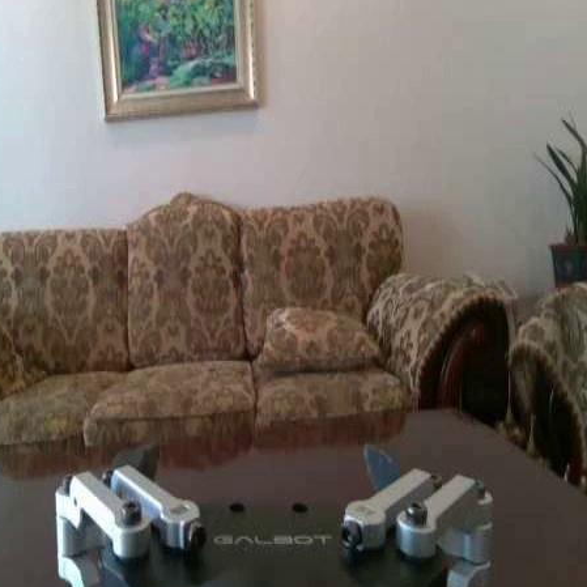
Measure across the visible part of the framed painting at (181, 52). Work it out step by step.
True size ~ 78.9 cm
Edges: (102, 57), (258, 49)
Size in the image = sqrt((258 - 102)**2 + (57 - 49)**2) = 156 px
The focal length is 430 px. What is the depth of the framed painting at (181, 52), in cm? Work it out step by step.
Depth = focal length * true size / size in the image = 430 * 78.9 / 156 = 217.5 cm
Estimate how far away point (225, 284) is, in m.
1.95
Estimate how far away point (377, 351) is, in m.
1.49
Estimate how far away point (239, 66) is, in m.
2.16
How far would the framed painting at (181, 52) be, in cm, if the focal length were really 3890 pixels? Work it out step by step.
Depth = focal length * true size / size in the image = 3890 * 78.9 / 156 = 1967.4 cm
